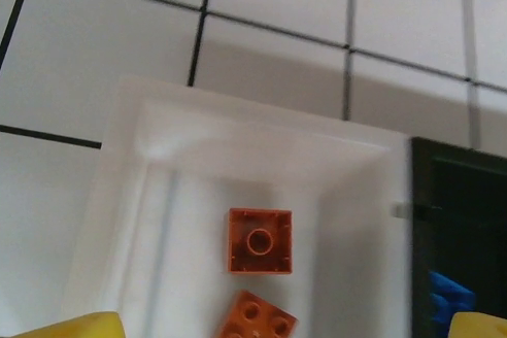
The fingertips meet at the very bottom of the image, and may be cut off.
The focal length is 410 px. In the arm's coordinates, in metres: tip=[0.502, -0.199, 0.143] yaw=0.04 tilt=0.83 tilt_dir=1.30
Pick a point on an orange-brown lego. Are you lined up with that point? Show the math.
Orange-brown lego: pixel (252, 336)
Where the gripper would land if it went straight down: (207, 323)
Offset right in the picture ≈ 0.019 m
Offset up in the picture ≈ -0.006 m
Picture right, in the arm's axes = (cos(yaw), sin(yaw)) = (cos(0.04), sin(0.04)) = (0.999, 0.040)
Picture up, in the arm's axes = (-sin(yaw), cos(yaw)) = (-0.040, 0.999)
Move = offset right * picture right + offset up * picture up = 0.019 * (0.999, 0.040) + (-0.006) * (-0.040, 0.999) = (0.019, -0.005) m
New position = tip + move = (0.502, -0.199) + (0.019, -0.005) = (0.521, -0.204) m
Distance to move = sqrt(0.019^2 + (-0.005)^2) = 0.01965 m
Lined up (within 0.02 m)? 0.01965 < 0.02, so yes
